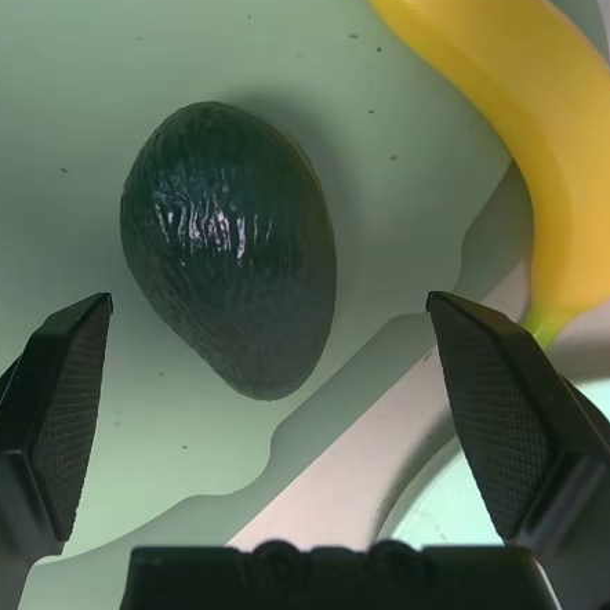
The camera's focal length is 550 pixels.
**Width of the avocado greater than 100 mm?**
No.

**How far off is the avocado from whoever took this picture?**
Approximately 141 mm.

